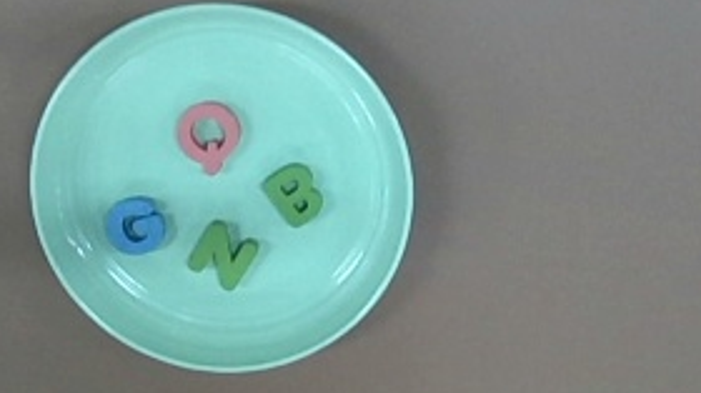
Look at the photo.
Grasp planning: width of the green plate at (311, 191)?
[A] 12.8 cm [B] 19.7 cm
[B] 19.7 cm
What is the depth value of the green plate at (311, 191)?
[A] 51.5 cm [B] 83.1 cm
[A] 51.5 cm
